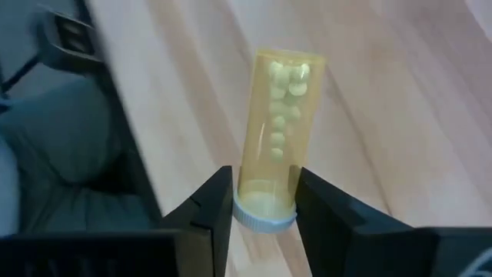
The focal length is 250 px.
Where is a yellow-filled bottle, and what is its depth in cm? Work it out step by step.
Location: (289, 71)
Opposite edges: (260, 232), (292, 51)
Span in pixels = √((292 - 260)² + (232 - 51)²) = 184 px
Physical span ≈ 6.4 cm
Depth = focal length · physical span / span in pixels = 250 · 6.4 / 184 = 8.7 cm
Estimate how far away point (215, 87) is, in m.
0.212
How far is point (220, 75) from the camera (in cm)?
21.1
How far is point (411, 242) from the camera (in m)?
0.042
